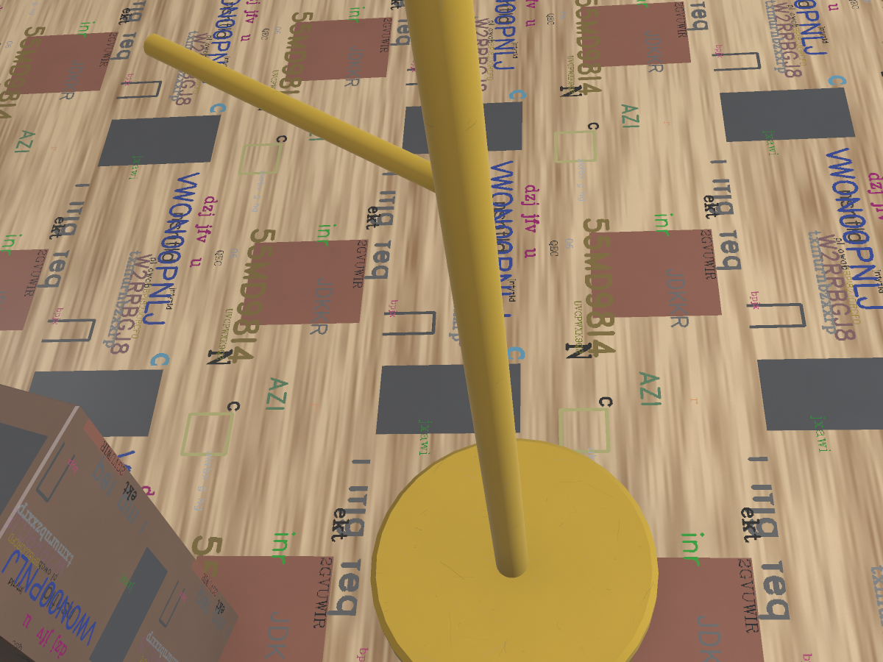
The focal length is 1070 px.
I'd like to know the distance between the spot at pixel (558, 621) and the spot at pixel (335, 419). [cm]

Somewhere around 16.4cm.

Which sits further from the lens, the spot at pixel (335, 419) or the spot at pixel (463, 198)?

The spot at pixel (335, 419) lies farther out.

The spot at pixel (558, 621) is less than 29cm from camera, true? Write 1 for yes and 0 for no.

0

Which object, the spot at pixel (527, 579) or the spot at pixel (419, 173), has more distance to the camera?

That's the spot at pixel (527, 579).

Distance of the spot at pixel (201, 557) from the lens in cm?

The depth is 53.5cm.

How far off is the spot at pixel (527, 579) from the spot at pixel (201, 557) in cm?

That's roughly 16.5cm.

